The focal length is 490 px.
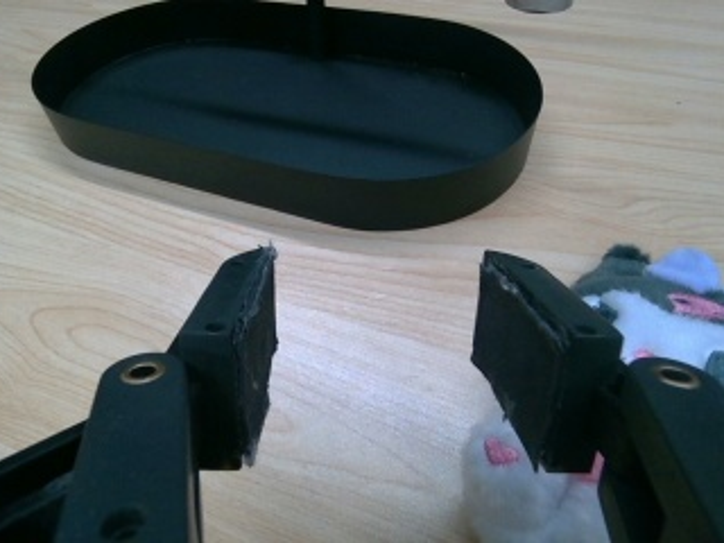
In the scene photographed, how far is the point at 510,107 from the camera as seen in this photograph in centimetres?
28.1

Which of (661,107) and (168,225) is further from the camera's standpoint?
(661,107)

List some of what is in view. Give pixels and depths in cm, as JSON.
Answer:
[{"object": "plush toy", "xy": [693, 329], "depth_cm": 13.2}]

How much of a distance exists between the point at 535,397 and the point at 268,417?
0.354 ft

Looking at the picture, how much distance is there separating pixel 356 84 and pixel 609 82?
153mm

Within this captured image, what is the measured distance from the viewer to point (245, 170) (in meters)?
0.224

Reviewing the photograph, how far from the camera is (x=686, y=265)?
0.153 m

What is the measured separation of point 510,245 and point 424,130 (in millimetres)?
92

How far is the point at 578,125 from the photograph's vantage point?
27.4 cm

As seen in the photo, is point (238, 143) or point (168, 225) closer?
point (168, 225)

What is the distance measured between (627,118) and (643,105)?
19mm

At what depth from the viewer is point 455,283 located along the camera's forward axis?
0.203 m

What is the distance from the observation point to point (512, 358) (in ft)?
0.297

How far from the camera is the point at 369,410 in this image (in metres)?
0.168

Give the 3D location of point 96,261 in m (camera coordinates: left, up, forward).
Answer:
(0.121, 0.005, 0.218)

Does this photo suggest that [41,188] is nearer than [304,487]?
No

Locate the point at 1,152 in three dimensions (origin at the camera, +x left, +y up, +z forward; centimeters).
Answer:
(21.5, 7.1, 27.9)

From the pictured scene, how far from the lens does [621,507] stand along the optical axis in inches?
2.69
